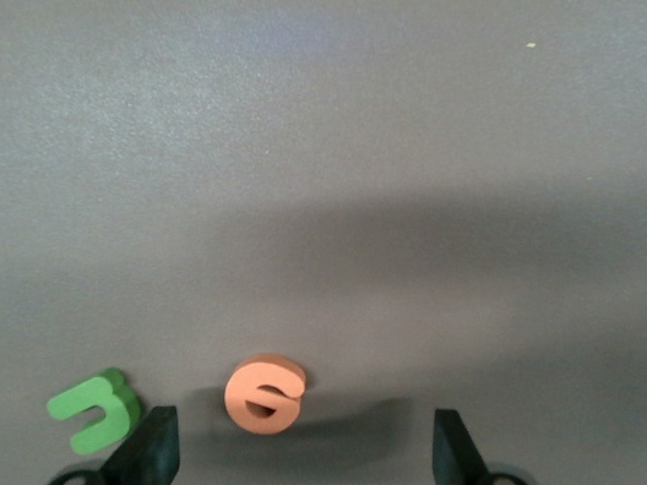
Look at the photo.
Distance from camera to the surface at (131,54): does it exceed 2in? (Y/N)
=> Y.
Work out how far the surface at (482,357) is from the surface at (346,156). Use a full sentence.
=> The vector from the surface at (482,357) to the surface at (346,156) has a length of 3.2in.
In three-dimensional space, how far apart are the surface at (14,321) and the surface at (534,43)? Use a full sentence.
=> The surface at (14,321) and the surface at (534,43) are 7.6in apart.
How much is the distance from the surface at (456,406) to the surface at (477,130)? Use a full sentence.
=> Between the surface at (456,406) and the surface at (477,130), the distance is 3.7in.
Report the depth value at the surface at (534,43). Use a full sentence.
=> The image puts the surface at (534,43) at a depth of 5.6in.
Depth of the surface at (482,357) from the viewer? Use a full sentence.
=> Along the camera's viewing axis, the surface at (482,357) is 6.2in out.
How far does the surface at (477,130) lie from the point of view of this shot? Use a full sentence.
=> From where the picture was taken, the surface at (477,130) is about 5.8in away.
